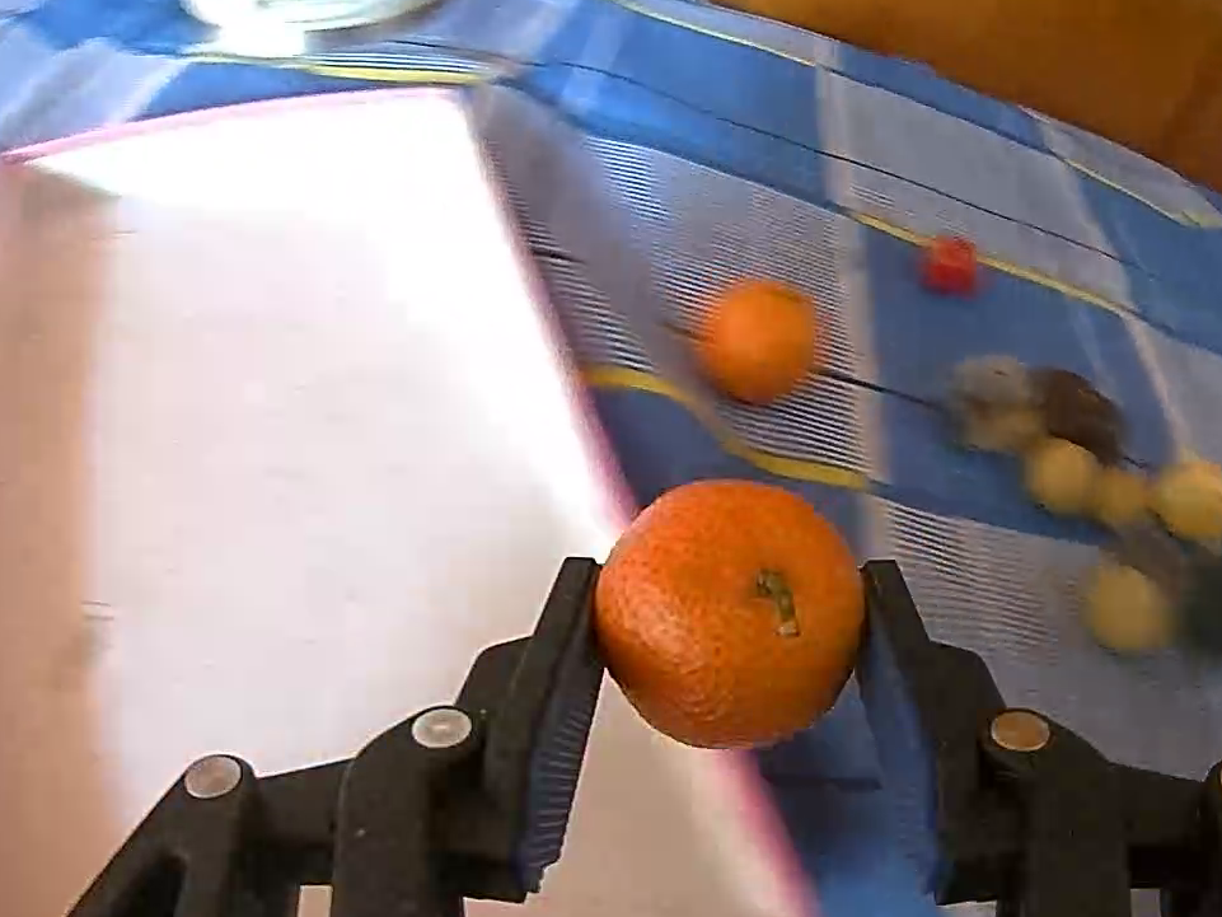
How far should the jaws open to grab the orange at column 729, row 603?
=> I'd say 0.037m.
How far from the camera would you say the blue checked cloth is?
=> 0.343m from the camera.
